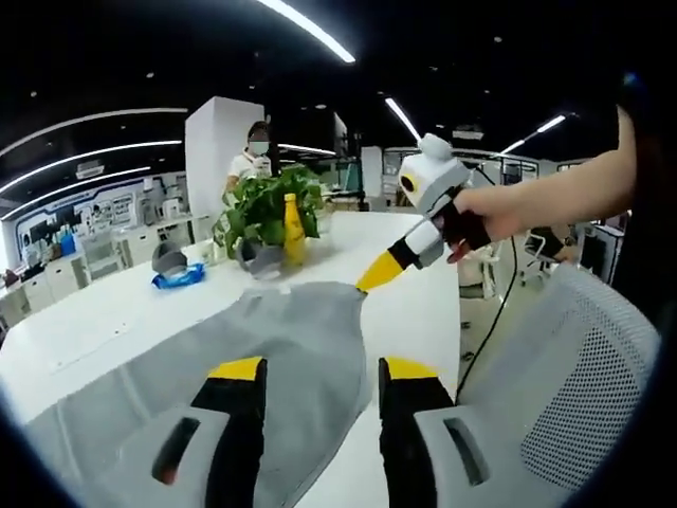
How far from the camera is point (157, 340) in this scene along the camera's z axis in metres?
0.307

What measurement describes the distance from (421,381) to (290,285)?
46.9cm

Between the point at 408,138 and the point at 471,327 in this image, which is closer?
the point at 471,327

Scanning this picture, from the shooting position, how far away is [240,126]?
9.592 ft

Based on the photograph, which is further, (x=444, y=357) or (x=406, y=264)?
(x=444, y=357)

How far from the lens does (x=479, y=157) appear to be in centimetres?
431.2

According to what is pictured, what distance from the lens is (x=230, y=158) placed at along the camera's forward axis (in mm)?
2913

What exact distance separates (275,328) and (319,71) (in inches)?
139.01

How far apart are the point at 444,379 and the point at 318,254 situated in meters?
0.577

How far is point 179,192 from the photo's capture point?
176.24 inches

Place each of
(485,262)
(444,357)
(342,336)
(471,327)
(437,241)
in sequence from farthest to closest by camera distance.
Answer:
1. (471,327)
2. (485,262)
3. (342,336)
4. (444,357)
5. (437,241)

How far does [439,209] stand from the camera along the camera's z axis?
0.200 m

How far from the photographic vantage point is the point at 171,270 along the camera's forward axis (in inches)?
20.44

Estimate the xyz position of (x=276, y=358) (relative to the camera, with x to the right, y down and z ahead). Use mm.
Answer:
(-77, 144, 293)

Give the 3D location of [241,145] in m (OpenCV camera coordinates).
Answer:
(-1.390, -1.768, 3.022)

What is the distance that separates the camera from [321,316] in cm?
39.1

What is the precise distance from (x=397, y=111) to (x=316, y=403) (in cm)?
482.5

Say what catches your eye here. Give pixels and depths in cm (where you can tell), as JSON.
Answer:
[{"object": "mesh chair", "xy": [571, 423]}, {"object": "potted plant", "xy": [259, 212], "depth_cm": 60.8}, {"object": "white table", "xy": [423, 307], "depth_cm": 40.1}, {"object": "grey towel", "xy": [286, 339], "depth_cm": 33.7}, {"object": "yellow bottle", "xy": [288, 228], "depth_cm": 61.0}]
